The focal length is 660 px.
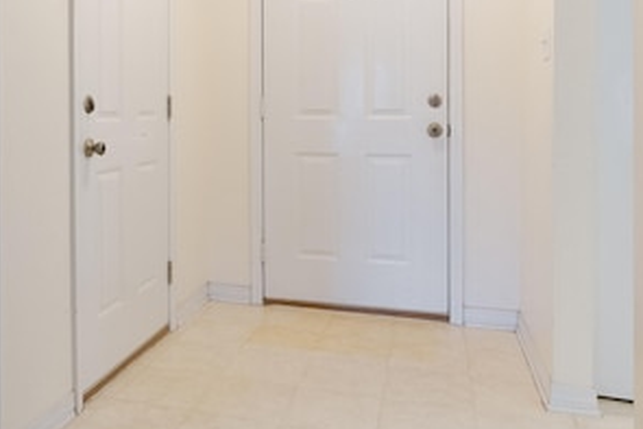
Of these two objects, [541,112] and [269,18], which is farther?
[269,18]

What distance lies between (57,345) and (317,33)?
1976mm

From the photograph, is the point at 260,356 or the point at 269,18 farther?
the point at 269,18

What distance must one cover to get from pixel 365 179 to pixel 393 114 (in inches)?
13.8

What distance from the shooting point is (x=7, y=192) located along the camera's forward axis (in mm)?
1709

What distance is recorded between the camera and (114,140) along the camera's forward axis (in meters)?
2.37

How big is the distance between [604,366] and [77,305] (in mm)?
1809

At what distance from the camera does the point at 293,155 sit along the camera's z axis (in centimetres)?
337

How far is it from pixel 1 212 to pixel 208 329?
1522 millimetres

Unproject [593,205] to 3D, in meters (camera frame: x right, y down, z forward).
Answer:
(0.87, -0.05, 2.36)

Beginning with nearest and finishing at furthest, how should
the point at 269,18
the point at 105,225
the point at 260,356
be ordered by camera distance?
the point at 105,225 < the point at 260,356 < the point at 269,18

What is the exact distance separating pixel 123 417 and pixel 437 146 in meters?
1.90

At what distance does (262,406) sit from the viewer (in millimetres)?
2327

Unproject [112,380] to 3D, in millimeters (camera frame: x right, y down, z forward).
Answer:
(-788, 614, 2439)

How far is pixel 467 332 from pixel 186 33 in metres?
1.91

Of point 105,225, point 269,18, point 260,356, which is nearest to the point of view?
point 105,225

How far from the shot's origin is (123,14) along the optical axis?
93.9 inches

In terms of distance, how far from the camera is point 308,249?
3.44m

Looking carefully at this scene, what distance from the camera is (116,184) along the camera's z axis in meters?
2.42

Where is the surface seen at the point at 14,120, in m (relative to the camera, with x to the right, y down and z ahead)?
(-0.87, -0.26, 1.71)

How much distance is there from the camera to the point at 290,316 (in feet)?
10.9

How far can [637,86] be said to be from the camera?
1424mm

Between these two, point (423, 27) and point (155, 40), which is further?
point (423, 27)
